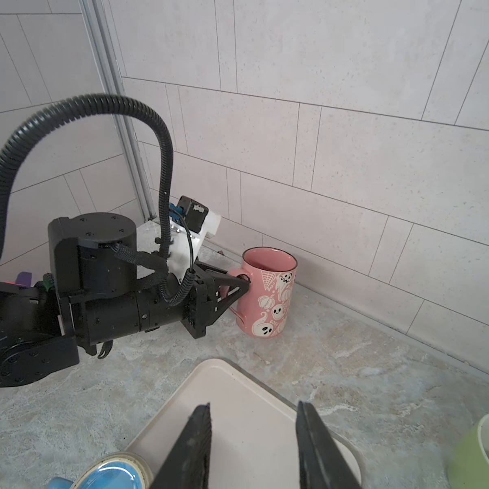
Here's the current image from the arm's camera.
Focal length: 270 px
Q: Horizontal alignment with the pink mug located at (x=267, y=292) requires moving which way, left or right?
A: right
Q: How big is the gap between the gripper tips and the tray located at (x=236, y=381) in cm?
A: about 38.4cm
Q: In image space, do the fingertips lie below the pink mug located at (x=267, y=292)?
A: yes
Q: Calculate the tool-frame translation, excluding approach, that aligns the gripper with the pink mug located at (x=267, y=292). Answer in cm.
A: 1.5cm right and 12.1cm down
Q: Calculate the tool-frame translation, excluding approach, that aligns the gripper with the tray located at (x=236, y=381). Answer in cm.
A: 3.4cm left and 28.2cm down
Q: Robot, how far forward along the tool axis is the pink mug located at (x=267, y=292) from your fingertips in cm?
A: about 25.7cm
